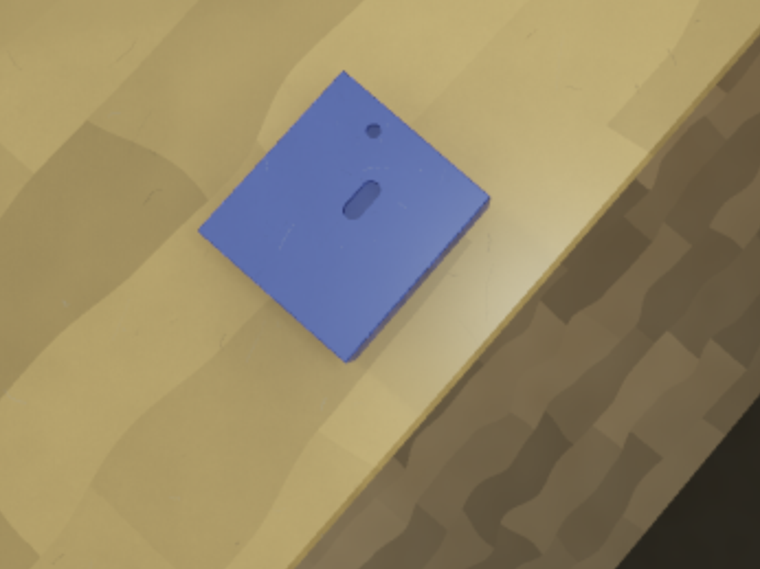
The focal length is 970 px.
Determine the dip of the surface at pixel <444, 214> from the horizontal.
0°.

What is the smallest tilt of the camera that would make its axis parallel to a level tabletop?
85°.

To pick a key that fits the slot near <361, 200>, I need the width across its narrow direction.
0.6 cm.

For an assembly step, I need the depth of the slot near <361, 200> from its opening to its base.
0.4 cm.

